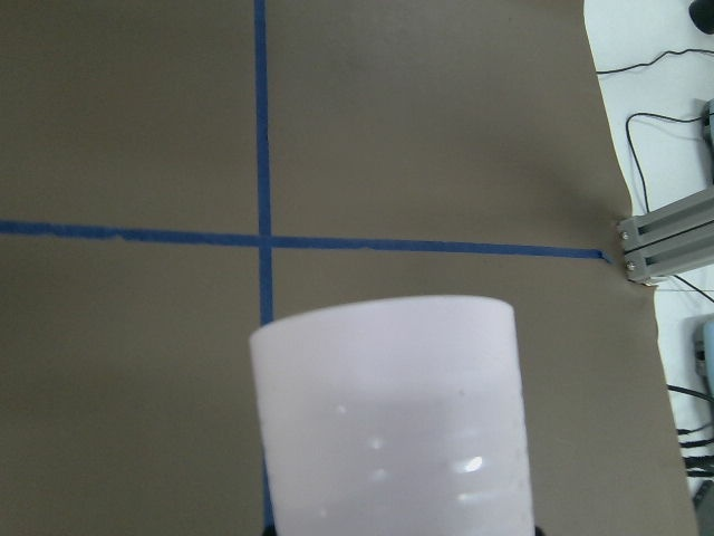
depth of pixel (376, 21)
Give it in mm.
Roughly 503mm.
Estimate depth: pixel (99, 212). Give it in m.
Roughly 0.358m.
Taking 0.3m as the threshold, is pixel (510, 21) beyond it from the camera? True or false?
True.
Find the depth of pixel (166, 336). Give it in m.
Roughly 0.352m.
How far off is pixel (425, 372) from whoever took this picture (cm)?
Roughly 10.7cm.
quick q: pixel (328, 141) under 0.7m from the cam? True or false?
True.
